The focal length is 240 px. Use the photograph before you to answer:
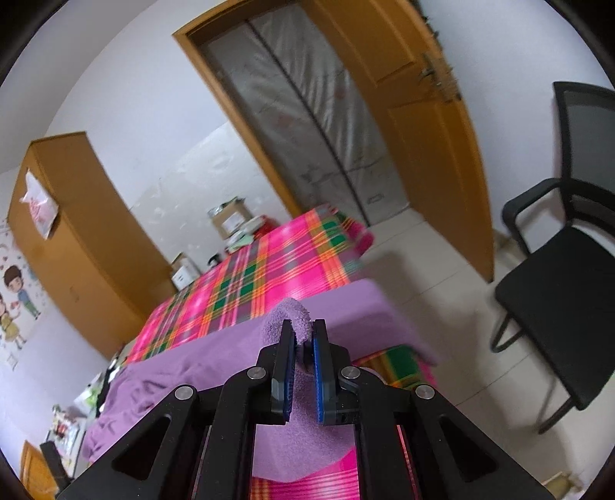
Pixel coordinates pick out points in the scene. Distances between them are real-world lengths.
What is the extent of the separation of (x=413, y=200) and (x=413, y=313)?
949mm

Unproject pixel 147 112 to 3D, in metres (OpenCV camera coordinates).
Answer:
(-1.012, -0.970, 1.021)

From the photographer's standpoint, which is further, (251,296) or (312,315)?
(251,296)

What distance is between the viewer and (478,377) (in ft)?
2.080

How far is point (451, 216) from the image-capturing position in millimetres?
1068

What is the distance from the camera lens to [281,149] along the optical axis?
58.46 inches

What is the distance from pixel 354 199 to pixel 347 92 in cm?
82.4

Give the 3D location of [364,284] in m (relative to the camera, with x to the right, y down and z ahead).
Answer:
(0.079, 0.027, 0.313)

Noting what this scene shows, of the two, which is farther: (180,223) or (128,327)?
(180,223)

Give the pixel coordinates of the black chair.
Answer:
[557,277]

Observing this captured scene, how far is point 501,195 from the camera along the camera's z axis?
78.4cm

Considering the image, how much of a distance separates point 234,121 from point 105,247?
3.439 ft

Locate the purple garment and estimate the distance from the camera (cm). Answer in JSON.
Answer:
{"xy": [215, 361], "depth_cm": 31.4}

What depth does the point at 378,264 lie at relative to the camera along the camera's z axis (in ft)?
4.850

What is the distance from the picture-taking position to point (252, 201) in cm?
140.8

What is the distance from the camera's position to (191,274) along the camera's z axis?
152.1 cm

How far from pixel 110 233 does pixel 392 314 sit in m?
1.567

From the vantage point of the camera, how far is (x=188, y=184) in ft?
4.279

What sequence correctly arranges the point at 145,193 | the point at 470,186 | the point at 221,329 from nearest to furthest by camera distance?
the point at 221,329 → the point at 470,186 → the point at 145,193
